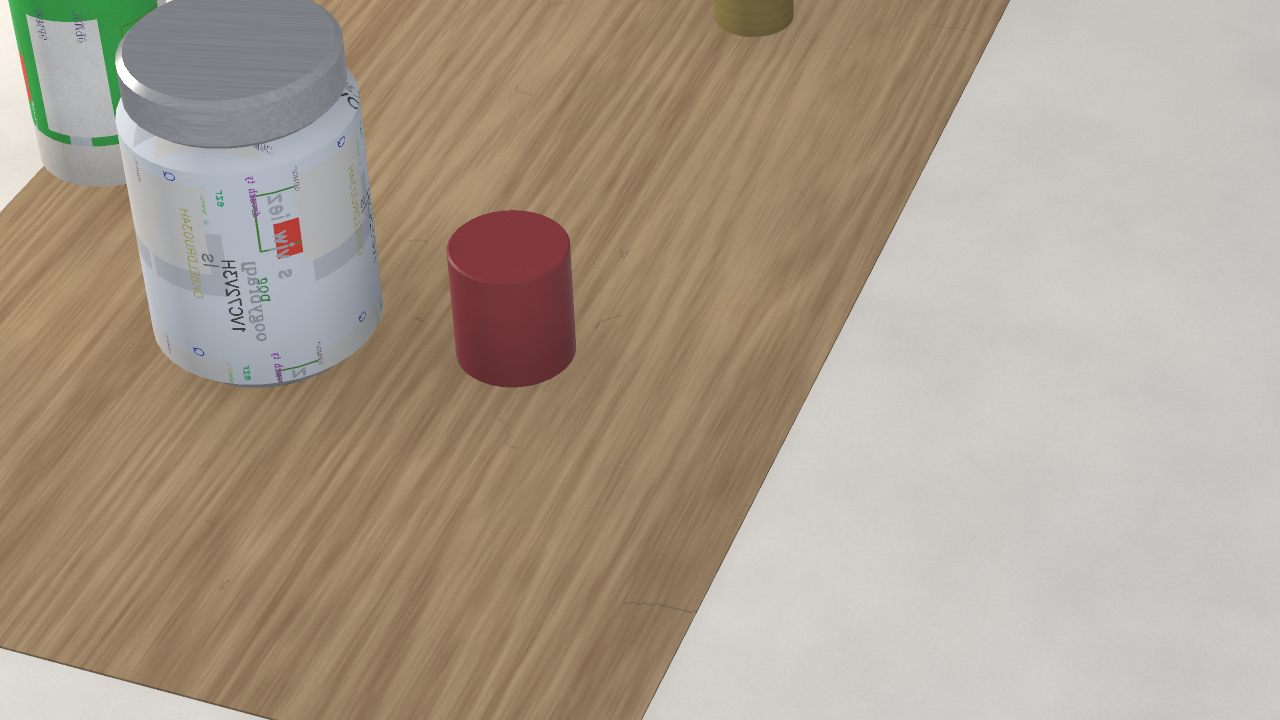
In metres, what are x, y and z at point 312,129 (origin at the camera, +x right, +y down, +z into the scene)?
(-0.086, -0.061, 0.723)

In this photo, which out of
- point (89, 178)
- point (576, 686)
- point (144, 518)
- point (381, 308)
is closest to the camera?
point (576, 686)

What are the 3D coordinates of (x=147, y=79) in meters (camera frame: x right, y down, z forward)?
(-0.128, -0.073, 0.715)

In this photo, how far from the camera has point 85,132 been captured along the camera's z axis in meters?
0.834

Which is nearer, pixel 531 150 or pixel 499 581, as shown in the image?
pixel 499 581

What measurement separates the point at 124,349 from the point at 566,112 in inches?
6.67

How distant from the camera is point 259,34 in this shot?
73.0 cm

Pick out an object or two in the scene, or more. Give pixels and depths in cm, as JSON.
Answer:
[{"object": "cylinder", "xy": [512, 298], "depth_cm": 74.4}]

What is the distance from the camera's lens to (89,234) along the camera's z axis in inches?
32.57

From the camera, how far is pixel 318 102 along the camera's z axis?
0.719 m

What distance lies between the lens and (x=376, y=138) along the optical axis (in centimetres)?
86.3

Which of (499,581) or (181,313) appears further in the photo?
(181,313)

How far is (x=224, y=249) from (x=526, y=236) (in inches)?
3.30

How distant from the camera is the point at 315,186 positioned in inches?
28.65

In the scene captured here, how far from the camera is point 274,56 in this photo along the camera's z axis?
0.721 m

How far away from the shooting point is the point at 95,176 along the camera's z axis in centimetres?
84.4

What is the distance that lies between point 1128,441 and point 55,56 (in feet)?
1.101

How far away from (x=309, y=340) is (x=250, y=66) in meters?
0.081
